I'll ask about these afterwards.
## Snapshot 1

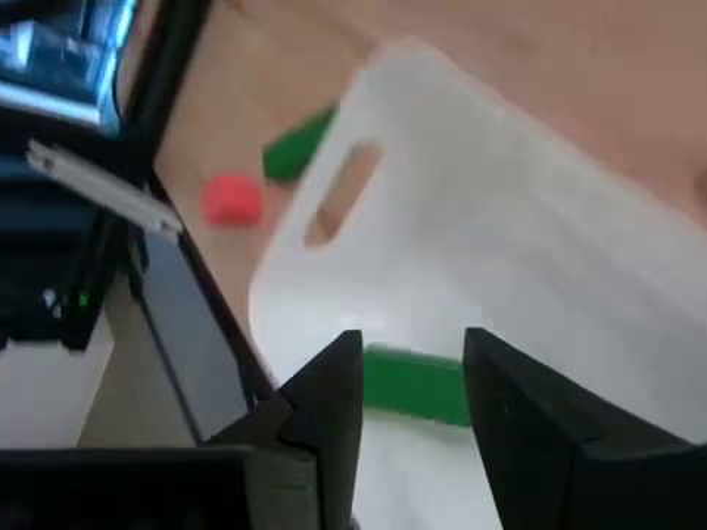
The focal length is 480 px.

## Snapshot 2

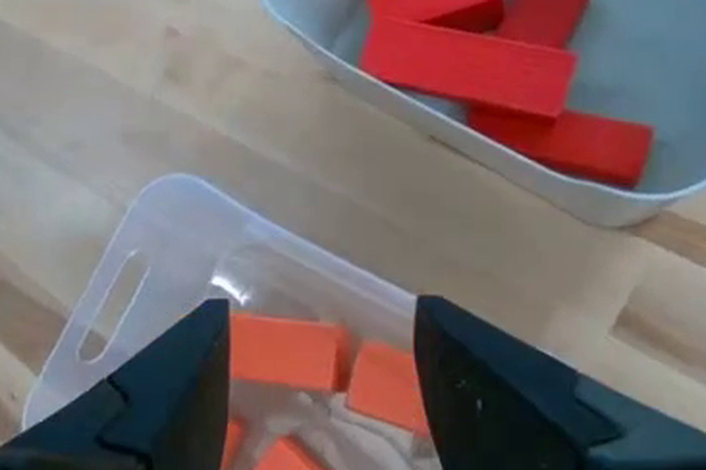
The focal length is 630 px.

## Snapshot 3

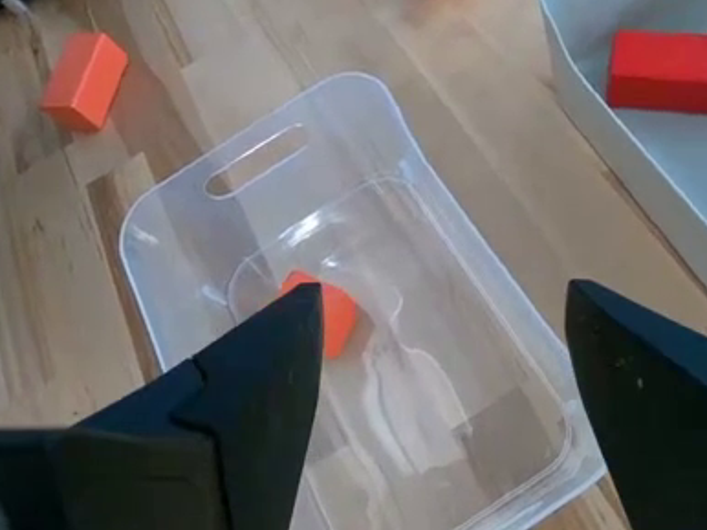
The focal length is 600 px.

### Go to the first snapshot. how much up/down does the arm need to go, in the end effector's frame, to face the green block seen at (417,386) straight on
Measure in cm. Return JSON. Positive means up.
{"up_cm": -7.4}

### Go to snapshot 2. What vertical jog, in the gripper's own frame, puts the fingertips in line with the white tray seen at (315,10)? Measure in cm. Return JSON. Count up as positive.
{"up_cm": 4.2}

